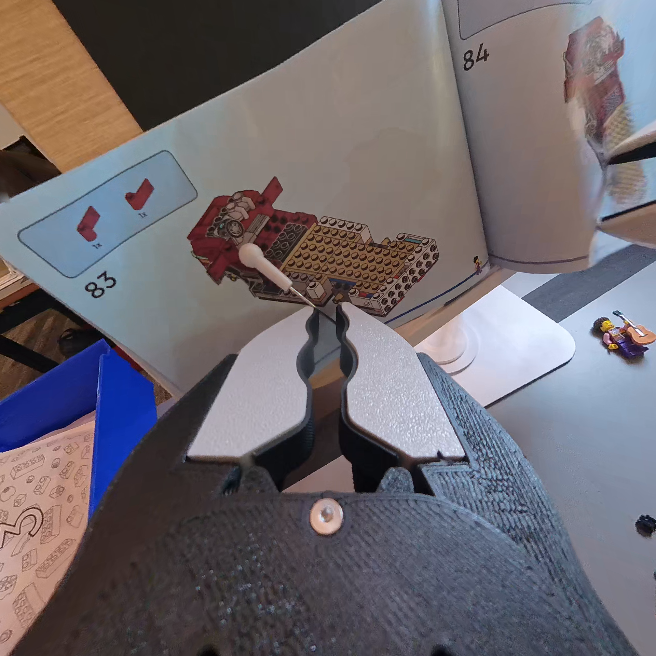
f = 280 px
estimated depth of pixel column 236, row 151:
4.1 inches.
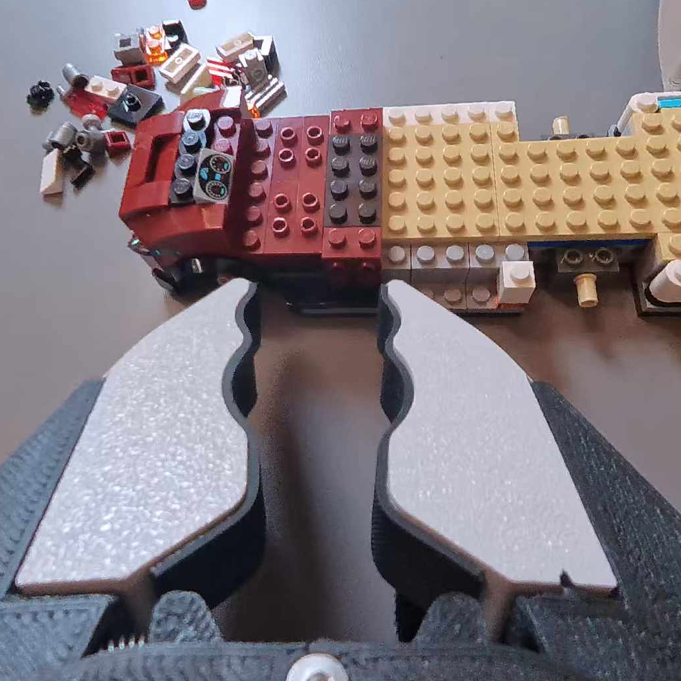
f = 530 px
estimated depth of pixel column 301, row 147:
6.2 inches.
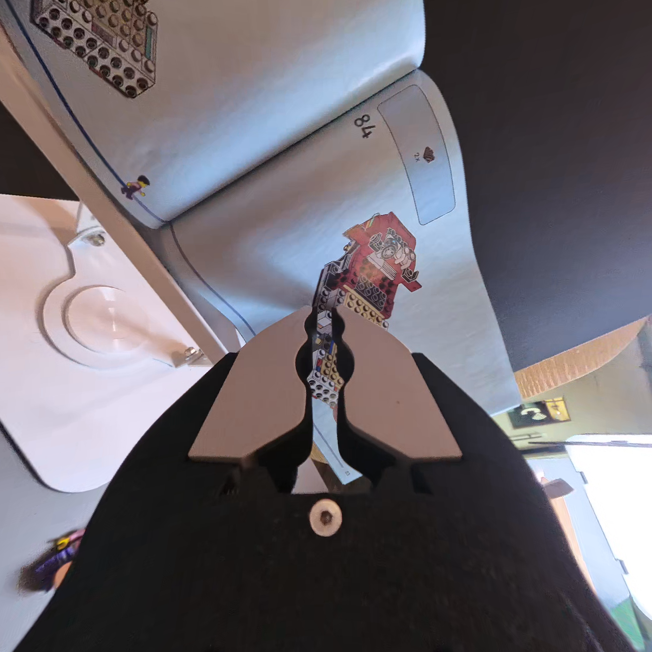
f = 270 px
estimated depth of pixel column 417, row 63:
4.1 inches.
